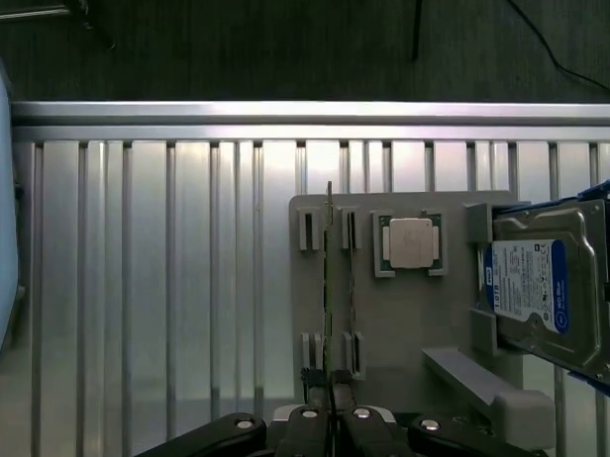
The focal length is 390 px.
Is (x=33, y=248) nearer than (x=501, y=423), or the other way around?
(x=501, y=423)

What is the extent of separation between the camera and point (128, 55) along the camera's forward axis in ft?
3.976

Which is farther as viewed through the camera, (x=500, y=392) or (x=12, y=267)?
(x=12, y=267)

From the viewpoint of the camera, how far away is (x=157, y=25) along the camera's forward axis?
122.7cm

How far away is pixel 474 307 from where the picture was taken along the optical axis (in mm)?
348

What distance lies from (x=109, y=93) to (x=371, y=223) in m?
1.149

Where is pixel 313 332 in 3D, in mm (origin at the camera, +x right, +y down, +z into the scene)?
(8, 92, 342)

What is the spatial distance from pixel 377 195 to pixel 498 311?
13.9cm

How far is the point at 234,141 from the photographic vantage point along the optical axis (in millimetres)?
363

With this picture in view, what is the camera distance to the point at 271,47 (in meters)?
1.234

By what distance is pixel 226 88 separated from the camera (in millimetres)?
1215

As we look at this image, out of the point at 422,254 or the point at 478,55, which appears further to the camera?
the point at 478,55

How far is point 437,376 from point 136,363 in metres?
0.270

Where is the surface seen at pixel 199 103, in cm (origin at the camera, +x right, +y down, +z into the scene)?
(-9.7, -11.5, 36.1)

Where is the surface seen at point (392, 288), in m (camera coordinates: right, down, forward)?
(0.078, 0.053, 0.346)

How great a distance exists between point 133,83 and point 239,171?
1.040 m

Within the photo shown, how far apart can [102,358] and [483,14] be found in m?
1.466

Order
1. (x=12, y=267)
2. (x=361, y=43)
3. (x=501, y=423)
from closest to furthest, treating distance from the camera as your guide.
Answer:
(x=501, y=423) → (x=12, y=267) → (x=361, y=43)

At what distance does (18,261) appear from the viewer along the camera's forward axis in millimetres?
345

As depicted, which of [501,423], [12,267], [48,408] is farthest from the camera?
[48,408]

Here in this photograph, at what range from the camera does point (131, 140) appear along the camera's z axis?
1.182 ft

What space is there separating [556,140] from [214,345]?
0.373m

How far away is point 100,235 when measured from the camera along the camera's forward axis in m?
0.353
